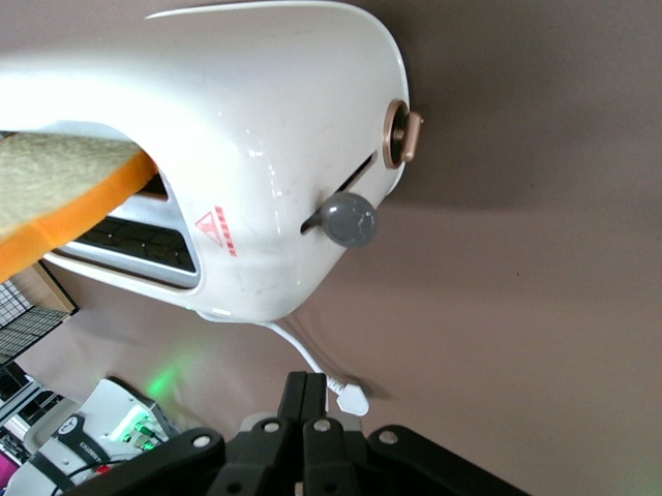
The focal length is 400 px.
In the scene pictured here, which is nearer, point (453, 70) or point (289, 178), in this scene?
point (289, 178)

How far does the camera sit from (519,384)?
36.2cm

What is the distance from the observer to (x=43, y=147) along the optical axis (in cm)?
20.1

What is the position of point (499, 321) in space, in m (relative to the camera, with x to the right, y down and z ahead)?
(0.136, 0.061, 0.332)

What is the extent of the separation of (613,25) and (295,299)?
0.681 ft

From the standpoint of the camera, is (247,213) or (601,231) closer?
(247,213)

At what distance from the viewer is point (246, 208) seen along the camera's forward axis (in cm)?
14.8

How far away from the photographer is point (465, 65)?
0.772 ft

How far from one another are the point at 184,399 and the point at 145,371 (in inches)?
3.81

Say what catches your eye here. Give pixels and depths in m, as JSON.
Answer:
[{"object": "button", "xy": [348, 218], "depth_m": 0.151}]

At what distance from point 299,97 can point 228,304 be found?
0.326ft

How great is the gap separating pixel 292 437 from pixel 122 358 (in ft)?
2.690

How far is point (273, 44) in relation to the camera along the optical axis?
168 mm

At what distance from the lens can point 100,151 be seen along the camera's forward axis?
0.617 ft

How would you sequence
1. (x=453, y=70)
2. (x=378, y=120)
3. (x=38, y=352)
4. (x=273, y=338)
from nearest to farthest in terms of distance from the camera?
(x=378, y=120) → (x=453, y=70) → (x=273, y=338) → (x=38, y=352)

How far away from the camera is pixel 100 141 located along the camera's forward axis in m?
0.197

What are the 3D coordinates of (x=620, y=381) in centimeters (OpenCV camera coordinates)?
(22.6, 10.6, 31.3)

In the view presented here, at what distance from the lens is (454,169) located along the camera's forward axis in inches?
10.82
